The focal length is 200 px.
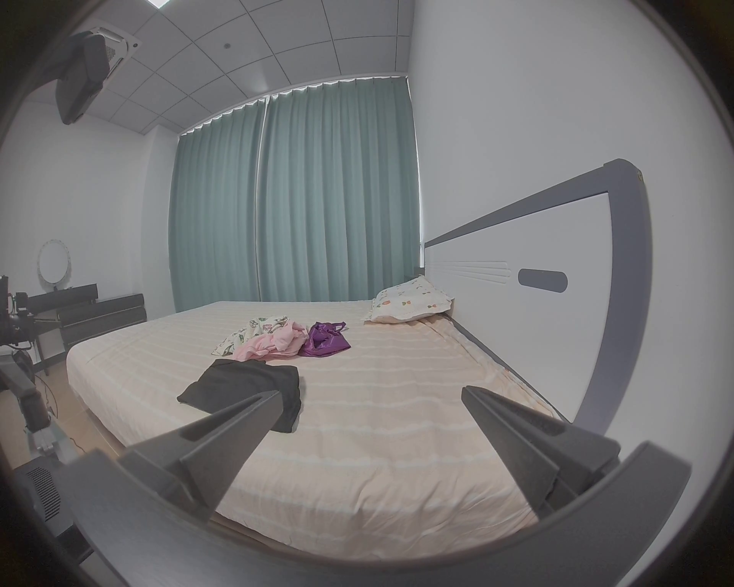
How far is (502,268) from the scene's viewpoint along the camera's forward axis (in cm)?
49.3

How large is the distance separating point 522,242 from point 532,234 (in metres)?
0.04

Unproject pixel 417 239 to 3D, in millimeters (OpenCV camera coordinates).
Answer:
(501, -534, 1876)

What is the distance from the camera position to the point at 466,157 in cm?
66.3

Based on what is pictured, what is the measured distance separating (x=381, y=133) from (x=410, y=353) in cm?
213.4

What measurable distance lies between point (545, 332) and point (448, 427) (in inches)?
10.82

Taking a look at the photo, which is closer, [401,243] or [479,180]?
[479,180]

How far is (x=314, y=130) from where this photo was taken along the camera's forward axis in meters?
1.73

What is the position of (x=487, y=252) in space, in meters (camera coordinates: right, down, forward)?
(0.393, -0.135, 0.572)

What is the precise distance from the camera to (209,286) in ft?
6.84

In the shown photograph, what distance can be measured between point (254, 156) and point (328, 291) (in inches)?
70.84

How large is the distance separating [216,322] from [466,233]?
140.3 centimetres

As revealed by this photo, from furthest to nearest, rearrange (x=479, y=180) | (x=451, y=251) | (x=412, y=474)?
(x=451, y=251) > (x=479, y=180) > (x=412, y=474)

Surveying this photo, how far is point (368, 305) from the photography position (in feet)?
4.63

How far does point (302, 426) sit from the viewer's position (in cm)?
33.6

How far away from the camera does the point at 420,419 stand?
342 mm

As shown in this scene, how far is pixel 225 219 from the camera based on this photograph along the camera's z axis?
194.0 centimetres

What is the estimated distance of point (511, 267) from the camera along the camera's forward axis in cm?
44.7

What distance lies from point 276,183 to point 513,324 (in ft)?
7.61

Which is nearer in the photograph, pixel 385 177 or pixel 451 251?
pixel 451 251

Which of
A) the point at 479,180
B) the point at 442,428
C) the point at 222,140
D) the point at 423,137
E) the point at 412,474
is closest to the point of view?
the point at 412,474

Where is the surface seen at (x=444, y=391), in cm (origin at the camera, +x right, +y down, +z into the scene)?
(18.5, 22.9, 42.2)

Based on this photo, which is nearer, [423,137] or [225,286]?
[423,137]
